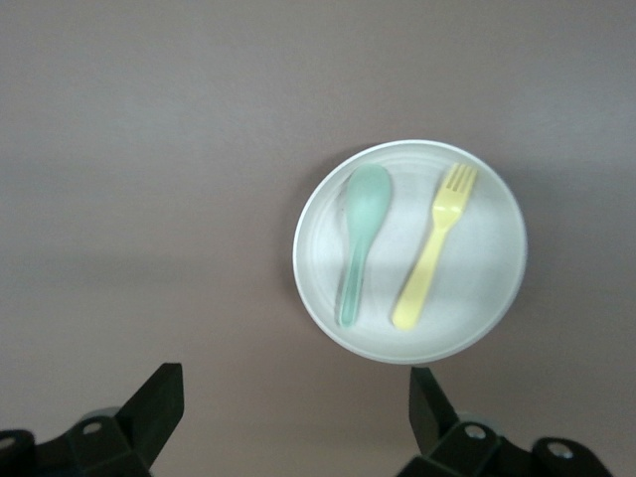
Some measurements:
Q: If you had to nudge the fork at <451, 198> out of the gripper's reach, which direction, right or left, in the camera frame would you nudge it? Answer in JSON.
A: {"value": "right"}
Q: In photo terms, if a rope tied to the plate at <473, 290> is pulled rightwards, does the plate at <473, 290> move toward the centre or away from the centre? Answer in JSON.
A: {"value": "away from the centre"}
